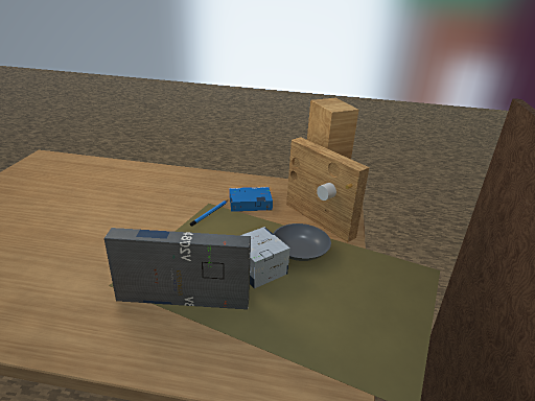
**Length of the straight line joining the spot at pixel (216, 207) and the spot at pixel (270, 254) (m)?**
0.278

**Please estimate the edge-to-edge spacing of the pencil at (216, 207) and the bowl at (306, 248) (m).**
0.177

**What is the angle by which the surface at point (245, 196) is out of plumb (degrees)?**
88

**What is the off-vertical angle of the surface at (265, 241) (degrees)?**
90

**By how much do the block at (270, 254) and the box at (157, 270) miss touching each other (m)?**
0.025

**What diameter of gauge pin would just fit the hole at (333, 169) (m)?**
0.032

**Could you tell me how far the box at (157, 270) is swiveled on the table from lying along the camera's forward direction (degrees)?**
89

